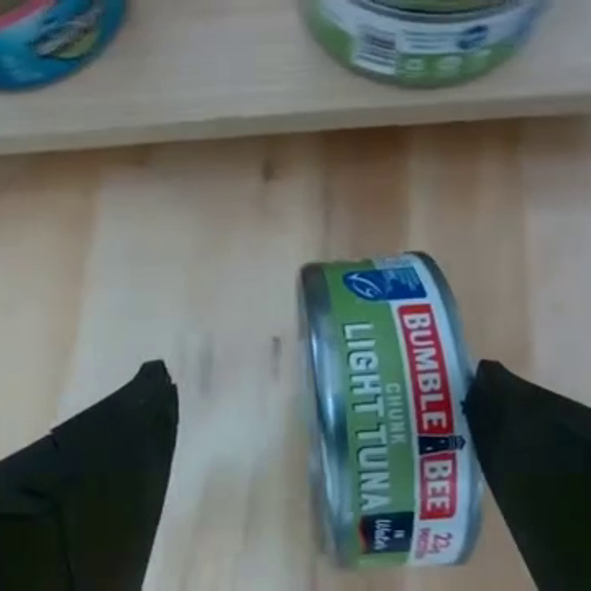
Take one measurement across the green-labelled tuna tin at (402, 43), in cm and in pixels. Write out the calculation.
True size ≈ 6.1 cm
Endpoints: (320, 43), (524, 43)
Size in pixels = 524 − 320 = 204 px
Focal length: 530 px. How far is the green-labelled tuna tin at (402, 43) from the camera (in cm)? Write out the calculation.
Distance from the camera = focal length × true size ÷ size in pixels = 530 × 6.1 ÷ 204 = 15.8 cm
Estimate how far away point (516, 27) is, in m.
0.15
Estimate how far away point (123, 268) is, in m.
0.22
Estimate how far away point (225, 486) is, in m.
0.19
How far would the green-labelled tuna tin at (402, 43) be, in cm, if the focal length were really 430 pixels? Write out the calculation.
Distance from the camera = focal length × true size ÷ size in pixels = 430 × 6.1 ÷ 204 = 12.9 cm
